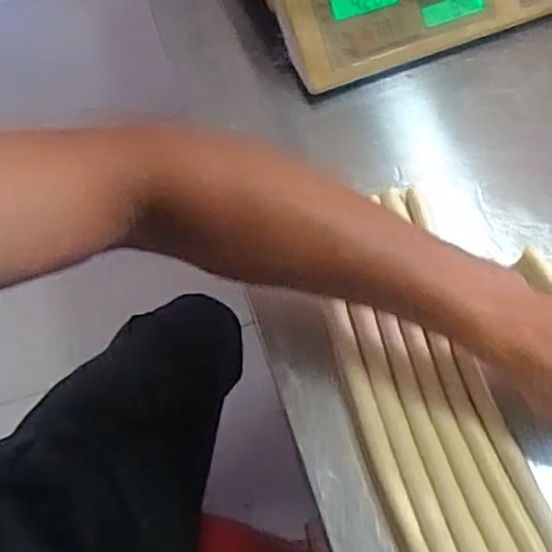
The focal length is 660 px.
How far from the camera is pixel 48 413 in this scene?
703 millimetres

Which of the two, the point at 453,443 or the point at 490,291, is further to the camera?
the point at 453,443

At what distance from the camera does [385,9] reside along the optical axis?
0.573 m

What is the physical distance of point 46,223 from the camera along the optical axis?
334 millimetres

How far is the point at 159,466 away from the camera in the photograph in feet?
2.266

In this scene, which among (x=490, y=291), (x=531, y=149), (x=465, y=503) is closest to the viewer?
(x=490, y=291)

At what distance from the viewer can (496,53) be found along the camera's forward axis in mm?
621

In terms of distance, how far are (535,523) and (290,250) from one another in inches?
8.75

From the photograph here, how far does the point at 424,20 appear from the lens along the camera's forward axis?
0.585 meters

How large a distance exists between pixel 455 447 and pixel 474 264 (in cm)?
12.2

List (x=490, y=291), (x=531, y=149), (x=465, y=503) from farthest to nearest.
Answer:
(x=531, y=149) → (x=465, y=503) → (x=490, y=291)

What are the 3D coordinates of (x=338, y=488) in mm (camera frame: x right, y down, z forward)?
(42, 132, 441)

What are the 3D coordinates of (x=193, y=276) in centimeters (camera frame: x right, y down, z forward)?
(-12.5, -0.5, 105.2)

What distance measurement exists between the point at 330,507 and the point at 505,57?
44.5 centimetres

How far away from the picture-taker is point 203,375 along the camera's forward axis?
0.802 metres

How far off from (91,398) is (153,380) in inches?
2.85

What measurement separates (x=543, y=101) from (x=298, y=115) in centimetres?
23.0

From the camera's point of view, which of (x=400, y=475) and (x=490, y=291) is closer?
(x=490, y=291)

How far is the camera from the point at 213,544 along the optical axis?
0.724 meters

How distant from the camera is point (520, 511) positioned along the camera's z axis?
41.5cm

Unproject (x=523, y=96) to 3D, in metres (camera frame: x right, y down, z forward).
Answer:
(0.233, -0.169, 0.582)

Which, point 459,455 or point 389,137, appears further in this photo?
point 389,137

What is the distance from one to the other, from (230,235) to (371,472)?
184 millimetres
